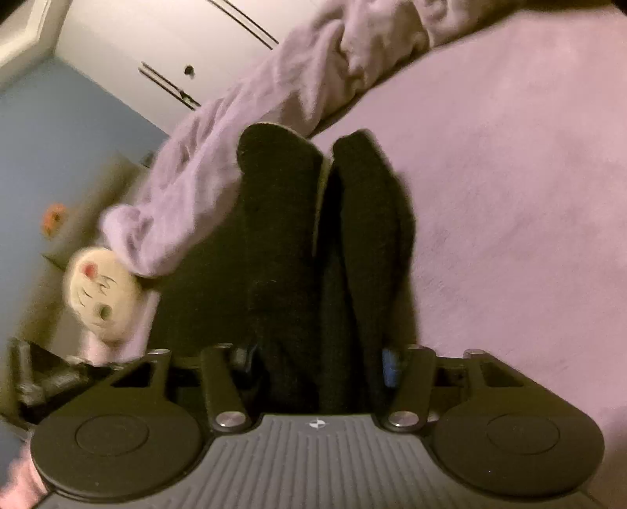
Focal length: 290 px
Verify: the spot at (510, 222) has smaller depth from the camera than the spot at (202, 53).

yes

For this image, is the camera closer to the spot at (538, 309) or not, when compared with the spot at (411, 325)?

yes

Which is farther out, the spot at (446, 264) or the spot at (406, 187)?

spot at (406, 187)

In this picture, how far from the camera is the spot at (410, 322) (m)?

0.140

Tell me the distance between the spot at (406, 187) and the spot at (202, 53). Report lengths in m.

2.168

